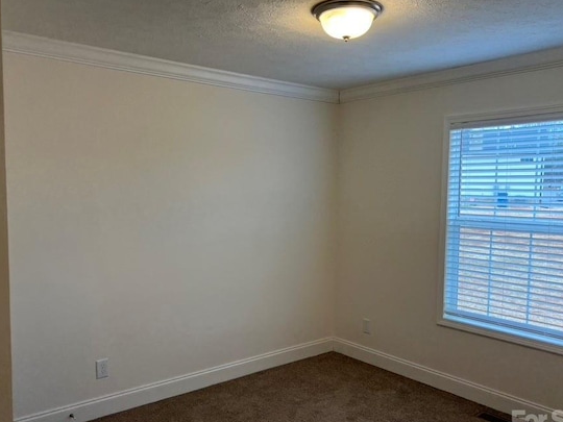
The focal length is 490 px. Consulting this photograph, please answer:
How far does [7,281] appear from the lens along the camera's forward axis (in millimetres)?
1382

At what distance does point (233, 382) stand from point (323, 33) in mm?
2660

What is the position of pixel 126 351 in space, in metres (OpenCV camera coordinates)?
(-1.08, 0.98, 3.38)

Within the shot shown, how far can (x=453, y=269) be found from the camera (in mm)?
3666

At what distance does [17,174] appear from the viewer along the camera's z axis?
2905 millimetres

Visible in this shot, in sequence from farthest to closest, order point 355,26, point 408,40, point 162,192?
1. point 162,192
2. point 408,40
3. point 355,26

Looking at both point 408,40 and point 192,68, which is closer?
point 408,40

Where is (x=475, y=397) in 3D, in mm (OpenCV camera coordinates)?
(1410, 1353, 3498)

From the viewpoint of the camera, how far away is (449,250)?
3.67m

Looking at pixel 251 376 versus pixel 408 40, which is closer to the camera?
pixel 408 40

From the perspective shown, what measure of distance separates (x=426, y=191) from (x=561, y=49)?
1.29m

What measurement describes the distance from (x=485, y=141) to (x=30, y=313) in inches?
126

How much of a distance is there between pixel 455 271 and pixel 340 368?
4.29 ft

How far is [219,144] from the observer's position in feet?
12.4

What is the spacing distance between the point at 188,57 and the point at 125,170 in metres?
0.87

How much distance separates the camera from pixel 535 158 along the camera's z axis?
125 inches

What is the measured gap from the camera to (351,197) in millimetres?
4408

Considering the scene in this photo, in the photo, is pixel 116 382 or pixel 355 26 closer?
pixel 355 26

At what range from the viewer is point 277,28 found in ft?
8.73

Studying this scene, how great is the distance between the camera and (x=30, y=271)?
9.76 ft

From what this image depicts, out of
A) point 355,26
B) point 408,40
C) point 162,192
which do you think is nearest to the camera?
point 355,26

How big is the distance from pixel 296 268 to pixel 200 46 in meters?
2.09

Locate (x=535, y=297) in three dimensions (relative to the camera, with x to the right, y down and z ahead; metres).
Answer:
(1.68, 0.57, 3.20)
